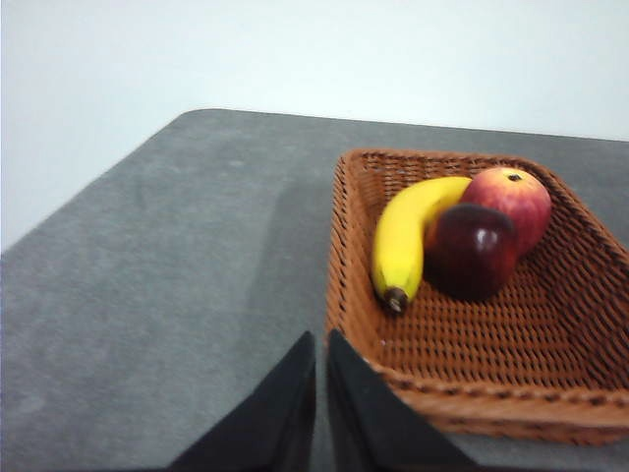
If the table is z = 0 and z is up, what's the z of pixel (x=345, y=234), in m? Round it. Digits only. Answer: 0.06
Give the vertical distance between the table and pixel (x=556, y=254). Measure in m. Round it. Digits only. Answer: 0.03
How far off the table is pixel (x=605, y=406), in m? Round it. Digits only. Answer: 0.06
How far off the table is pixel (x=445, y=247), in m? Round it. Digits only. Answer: 0.05
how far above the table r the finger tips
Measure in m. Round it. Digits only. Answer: 0.13
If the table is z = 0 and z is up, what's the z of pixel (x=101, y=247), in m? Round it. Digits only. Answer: 0.00
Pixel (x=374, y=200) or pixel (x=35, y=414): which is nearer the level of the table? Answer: pixel (x=35, y=414)
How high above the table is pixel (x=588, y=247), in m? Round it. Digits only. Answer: 0.05
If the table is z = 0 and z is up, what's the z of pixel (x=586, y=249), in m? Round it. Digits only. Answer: 0.05
